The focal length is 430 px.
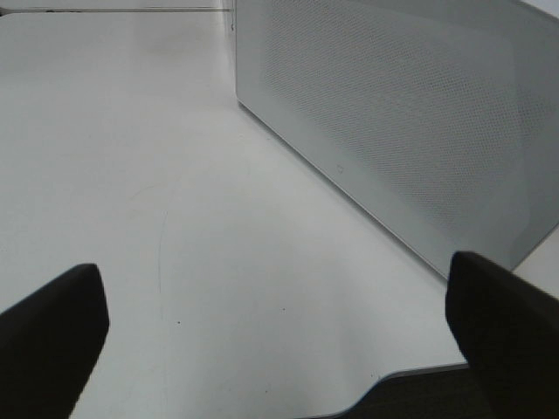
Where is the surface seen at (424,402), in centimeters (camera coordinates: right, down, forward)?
(11.0, 15.9, 32.6)

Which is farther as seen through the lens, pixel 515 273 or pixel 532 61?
pixel 515 273

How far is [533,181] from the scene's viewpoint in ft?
0.88

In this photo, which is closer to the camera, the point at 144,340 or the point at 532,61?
the point at 532,61

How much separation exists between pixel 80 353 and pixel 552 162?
260mm

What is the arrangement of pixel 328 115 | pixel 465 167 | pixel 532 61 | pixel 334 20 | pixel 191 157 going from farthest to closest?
pixel 191 157, pixel 328 115, pixel 334 20, pixel 465 167, pixel 532 61

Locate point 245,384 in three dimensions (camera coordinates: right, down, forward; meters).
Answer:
(-0.024, 0.146, 0.326)

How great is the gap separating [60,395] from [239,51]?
16.65 inches

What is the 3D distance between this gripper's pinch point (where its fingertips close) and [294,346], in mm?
244

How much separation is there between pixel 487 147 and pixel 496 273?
0.20 m

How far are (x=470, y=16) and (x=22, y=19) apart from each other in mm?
630

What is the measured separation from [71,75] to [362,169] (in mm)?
395

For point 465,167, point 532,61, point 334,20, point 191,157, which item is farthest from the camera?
point 191,157

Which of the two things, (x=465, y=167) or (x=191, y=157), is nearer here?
(x=465, y=167)

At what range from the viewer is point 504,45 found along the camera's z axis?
0.24 m

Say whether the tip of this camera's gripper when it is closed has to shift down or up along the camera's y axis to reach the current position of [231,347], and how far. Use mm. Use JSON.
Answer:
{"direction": "down", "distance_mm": 93}

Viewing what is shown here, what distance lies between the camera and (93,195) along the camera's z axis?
432 millimetres

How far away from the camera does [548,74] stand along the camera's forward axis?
0.757 feet

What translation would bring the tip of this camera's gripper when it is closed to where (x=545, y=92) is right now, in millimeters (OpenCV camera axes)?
(145, -85, 115)

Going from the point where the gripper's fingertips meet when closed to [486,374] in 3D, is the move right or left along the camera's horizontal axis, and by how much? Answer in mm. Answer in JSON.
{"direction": "right", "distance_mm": 50}

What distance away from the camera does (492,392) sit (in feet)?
0.34

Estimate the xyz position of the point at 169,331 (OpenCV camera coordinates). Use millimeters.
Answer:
(-87, 113, 348)

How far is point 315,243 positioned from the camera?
0.41 metres

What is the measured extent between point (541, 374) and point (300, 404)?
0.878 ft

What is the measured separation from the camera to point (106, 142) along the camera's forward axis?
18.86 inches

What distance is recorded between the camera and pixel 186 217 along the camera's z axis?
16.54 inches

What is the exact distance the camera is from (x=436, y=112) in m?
0.30
